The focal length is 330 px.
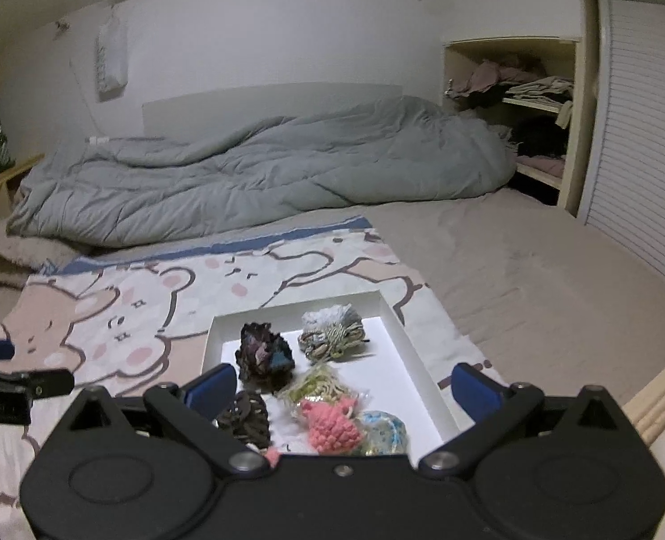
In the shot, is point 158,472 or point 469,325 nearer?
point 158,472

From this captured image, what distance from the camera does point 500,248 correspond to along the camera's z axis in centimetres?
74.9

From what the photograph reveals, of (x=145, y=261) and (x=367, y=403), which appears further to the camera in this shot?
(x=145, y=261)

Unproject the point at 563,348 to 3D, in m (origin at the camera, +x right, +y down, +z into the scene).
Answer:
(0.386, 0.128, 0.447)

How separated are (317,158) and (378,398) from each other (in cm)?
82.2

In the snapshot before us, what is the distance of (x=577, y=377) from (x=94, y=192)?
1.26 m

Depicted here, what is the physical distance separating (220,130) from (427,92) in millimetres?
972

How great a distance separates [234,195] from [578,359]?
3.034 ft

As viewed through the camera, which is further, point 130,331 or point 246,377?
point 130,331

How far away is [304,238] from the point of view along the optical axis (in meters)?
0.79

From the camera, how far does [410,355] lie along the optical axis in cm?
40.9

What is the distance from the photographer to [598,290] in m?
0.57

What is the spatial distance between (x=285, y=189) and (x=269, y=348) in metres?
0.65

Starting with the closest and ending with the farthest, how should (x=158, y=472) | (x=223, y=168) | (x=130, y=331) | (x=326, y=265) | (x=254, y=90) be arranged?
(x=158, y=472) → (x=130, y=331) → (x=326, y=265) → (x=223, y=168) → (x=254, y=90)

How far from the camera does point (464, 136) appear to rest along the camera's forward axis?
109.4 centimetres

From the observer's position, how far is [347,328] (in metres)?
0.45

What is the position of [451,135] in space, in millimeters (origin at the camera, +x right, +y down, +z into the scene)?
(438, -509, 1114)

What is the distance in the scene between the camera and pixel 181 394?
91mm

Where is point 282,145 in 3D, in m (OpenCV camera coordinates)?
(-0.183, -0.450, 1.139)

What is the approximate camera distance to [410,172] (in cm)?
103.3

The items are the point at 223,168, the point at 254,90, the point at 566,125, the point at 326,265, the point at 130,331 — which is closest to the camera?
the point at 130,331

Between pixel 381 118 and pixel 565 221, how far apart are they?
77.9 cm

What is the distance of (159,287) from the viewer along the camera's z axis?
639 mm
